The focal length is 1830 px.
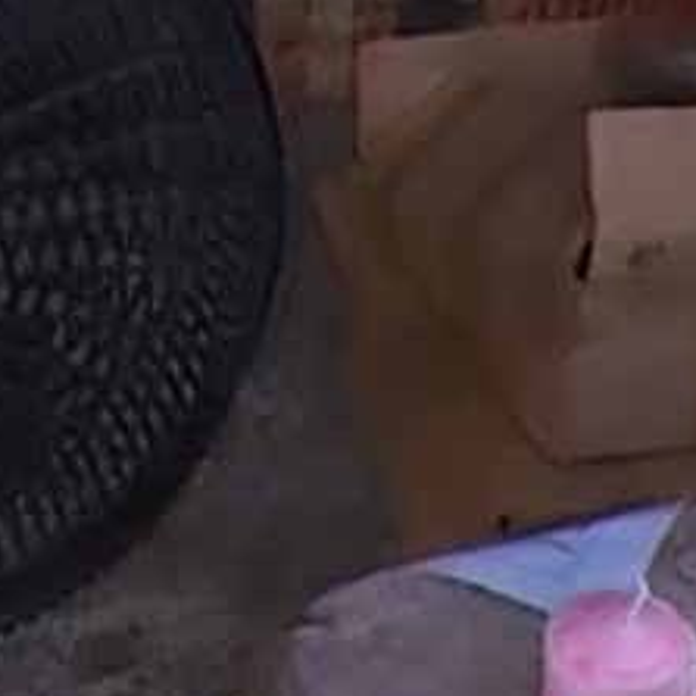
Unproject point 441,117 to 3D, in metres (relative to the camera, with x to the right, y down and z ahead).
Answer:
(0.088, -0.218, 1.718)

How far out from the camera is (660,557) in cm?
53.4

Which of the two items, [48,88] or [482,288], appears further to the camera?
[482,288]

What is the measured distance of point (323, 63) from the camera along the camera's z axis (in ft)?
7.448

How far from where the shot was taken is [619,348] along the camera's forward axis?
135.6cm

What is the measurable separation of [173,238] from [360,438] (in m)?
0.871

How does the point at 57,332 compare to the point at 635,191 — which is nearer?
the point at 57,332

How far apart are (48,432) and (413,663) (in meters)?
0.303

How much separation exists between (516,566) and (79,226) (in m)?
0.358

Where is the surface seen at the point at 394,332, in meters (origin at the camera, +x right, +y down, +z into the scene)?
(0.042, -0.014, 1.652)

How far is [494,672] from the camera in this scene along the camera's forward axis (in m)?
0.504

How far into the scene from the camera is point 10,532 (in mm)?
851

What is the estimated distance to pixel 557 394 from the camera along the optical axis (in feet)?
4.472

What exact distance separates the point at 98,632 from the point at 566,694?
3.894ft

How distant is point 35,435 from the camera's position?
76.9 cm

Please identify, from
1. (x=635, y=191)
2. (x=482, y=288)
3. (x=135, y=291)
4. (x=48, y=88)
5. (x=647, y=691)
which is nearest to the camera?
(x=647, y=691)

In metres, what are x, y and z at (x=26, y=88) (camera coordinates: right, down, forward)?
(-0.123, -0.100, 0.710)

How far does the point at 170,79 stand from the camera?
2.457ft

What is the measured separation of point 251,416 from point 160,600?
0.599ft

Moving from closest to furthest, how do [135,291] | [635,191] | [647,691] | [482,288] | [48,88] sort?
[647,691] → [48,88] → [135,291] → [635,191] → [482,288]

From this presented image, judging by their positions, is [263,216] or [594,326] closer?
[263,216]

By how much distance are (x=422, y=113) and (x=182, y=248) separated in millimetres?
935

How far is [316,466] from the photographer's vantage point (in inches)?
65.80
